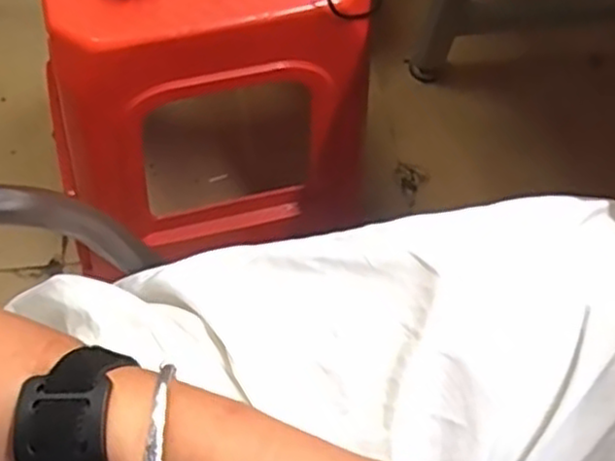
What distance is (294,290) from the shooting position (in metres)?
0.410

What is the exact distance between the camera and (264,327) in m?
0.398

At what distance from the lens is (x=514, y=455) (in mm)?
374

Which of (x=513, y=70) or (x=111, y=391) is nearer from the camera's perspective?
(x=111, y=391)

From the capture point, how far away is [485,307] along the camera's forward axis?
0.370 meters

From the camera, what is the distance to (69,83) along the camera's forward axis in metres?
0.638

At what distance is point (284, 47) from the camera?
67.4cm

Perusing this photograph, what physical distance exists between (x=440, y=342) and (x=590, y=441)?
0.086m

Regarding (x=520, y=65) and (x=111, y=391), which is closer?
(x=111, y=391)

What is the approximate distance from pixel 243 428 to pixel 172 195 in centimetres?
85.7

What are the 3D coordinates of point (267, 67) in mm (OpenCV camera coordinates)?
(-38, -154, 688)

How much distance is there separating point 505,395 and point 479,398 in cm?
1.3

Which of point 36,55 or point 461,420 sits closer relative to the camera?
point 461,420

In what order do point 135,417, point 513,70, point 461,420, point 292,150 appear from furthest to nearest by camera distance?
point 513,70 > point 292,150 > point 461,420 > point 135,417

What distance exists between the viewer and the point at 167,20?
62.7cm

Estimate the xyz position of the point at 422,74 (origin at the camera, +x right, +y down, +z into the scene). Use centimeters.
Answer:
(18.9, -25.8, 121.3)

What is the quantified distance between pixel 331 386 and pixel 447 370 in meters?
0.058

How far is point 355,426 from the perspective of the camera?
370 millimetres

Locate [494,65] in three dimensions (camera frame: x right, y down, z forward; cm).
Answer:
(31.4, -27.9, 124.2)

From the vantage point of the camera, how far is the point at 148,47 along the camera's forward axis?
2.057 feet

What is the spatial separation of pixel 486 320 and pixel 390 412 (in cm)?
6.5

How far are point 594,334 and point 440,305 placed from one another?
2.86 inches

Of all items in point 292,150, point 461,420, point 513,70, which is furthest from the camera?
point 513,70
